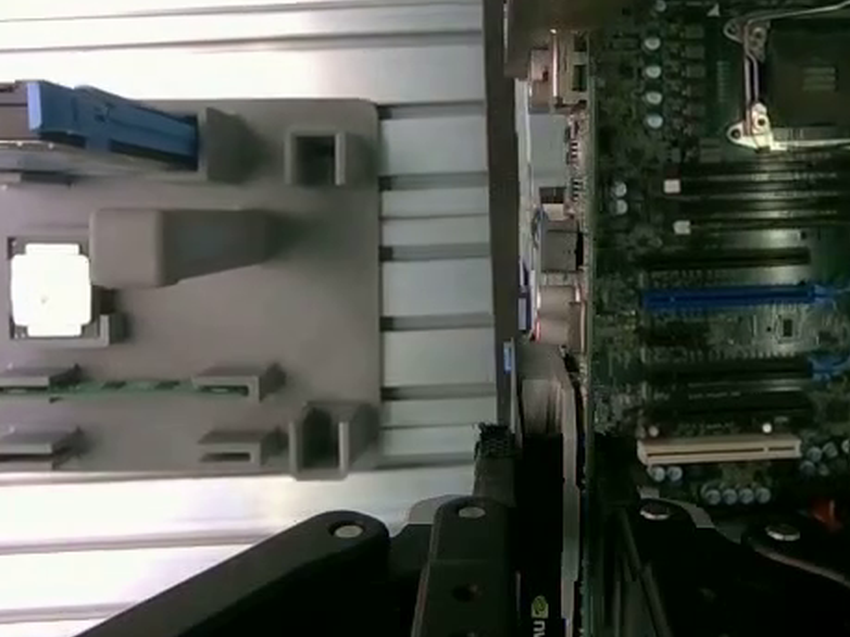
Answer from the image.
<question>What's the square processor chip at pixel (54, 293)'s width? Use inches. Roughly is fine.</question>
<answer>I'd say 2 in.</answer>
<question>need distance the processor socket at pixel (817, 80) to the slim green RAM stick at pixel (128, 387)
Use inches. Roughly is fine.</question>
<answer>I get 16 in.</answer>
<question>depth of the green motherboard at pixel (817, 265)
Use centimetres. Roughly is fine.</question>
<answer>40 cm from the camera.</answer>
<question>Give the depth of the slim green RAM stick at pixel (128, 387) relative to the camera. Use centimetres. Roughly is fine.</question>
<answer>Around 39 cm.</answer>
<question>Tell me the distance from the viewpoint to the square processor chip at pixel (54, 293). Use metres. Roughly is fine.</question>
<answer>I'd estimate 0.39 m.</answer>
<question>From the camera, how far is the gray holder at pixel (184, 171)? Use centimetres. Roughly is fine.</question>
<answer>Depth: 37 cm.</answer>
